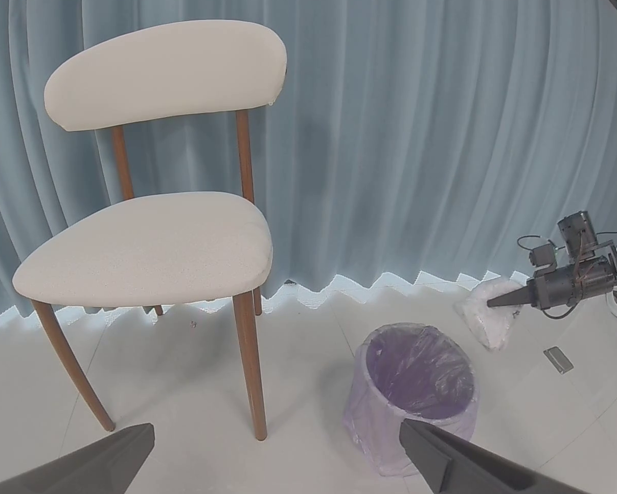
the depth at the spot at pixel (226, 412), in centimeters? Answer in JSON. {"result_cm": 55.0}
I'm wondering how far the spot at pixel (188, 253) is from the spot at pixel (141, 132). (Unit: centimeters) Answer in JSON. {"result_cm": 48.5}
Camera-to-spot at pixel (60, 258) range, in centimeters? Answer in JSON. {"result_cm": 28.6}
